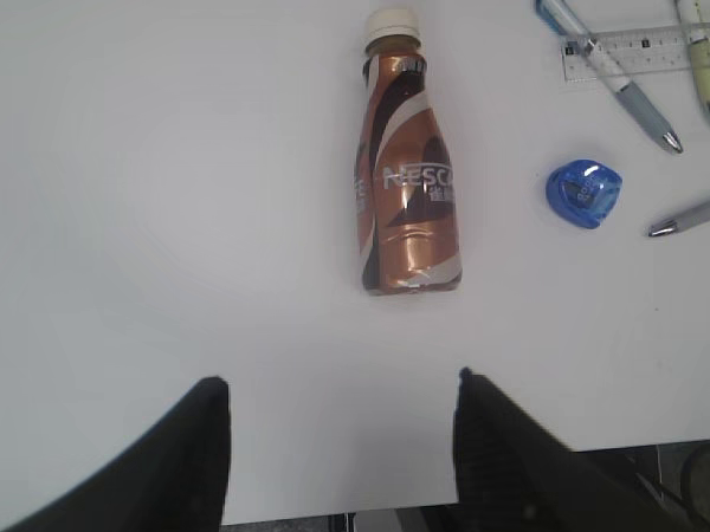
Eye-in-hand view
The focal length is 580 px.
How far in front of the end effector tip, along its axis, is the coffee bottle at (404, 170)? 21.2 cm.
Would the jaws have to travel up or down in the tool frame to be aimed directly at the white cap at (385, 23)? Up.
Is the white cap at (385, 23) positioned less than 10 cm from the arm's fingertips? No.
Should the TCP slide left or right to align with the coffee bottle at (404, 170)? Right.
